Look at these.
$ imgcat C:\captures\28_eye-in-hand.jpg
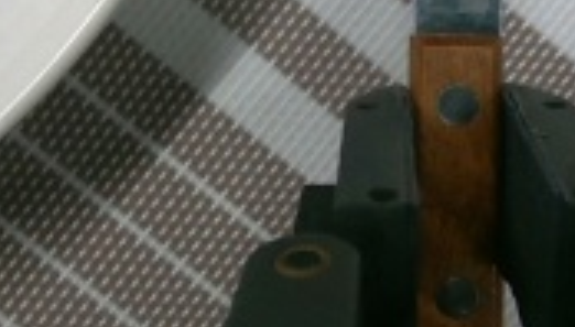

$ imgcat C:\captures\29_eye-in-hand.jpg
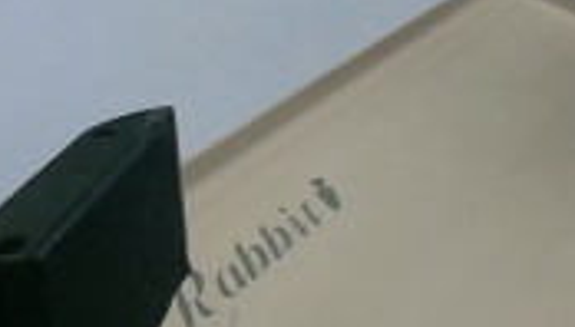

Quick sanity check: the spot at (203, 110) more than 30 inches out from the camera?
no
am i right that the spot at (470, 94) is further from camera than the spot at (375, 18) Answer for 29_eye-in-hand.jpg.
no
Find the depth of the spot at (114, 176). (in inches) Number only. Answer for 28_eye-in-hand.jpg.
5
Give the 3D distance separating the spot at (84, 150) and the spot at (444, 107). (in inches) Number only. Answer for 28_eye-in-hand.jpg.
3
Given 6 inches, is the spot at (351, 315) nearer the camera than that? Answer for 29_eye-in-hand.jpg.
no
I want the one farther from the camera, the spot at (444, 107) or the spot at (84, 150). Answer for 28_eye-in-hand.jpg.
spot at (84, 150)
